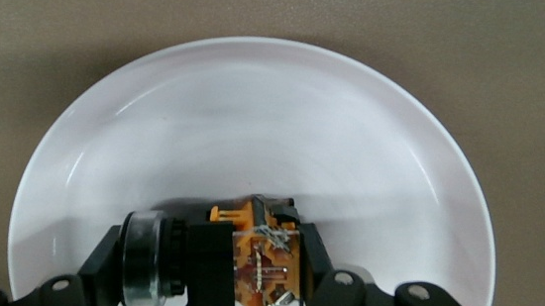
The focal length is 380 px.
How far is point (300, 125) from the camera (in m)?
0.149
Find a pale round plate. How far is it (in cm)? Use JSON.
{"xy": [217, 118], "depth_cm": 15.0}
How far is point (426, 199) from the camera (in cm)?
15.1
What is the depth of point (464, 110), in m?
0.151
